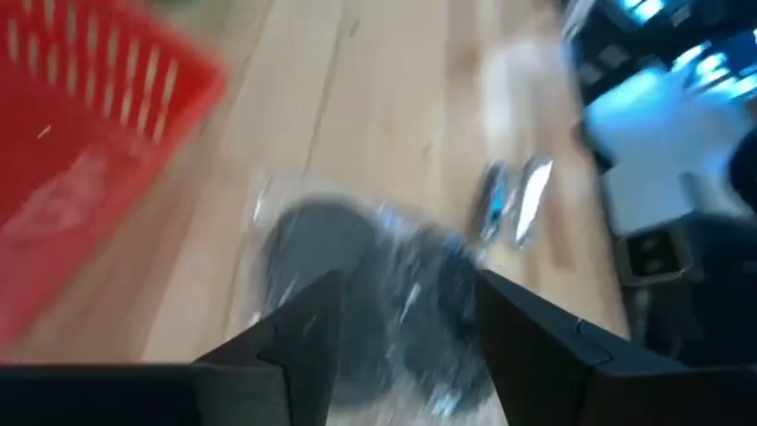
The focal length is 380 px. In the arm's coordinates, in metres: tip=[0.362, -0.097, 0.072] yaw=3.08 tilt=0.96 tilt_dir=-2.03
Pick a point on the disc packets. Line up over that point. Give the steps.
Disc packets: pixel (354, 295)
Spot straight below the gripper: (314, 336)
Gap right in the picture ≈ 0.019 m
Gap up in the picture ≈ 0.022 m
Picture right, in the arm's axes = (cos(yaw), sin(yaw)) = (cos(3.08), sin(3.08)) = (-0.998, 0.062)
Picture up, in the arm's axes = (-sin(yaw), cos(yaw)) = (-0.062, -0.998)
Move = gap right × picture right + gap up × picture up = 0.019 × (-0.998, 0.062) + 0.022 × (-0.062, -0.998) = (-0.020, -0.021) m
Target = tip + move = (0.362, -0.097) + (-0.020, -0.021) = (0.342, -0.118) m
Length of the move = √((-0.020)² + (-0.021)²) = 0.029 m
Lined up to begin with (within 0.02 m)? 0.029 ≥ 0.02, so no
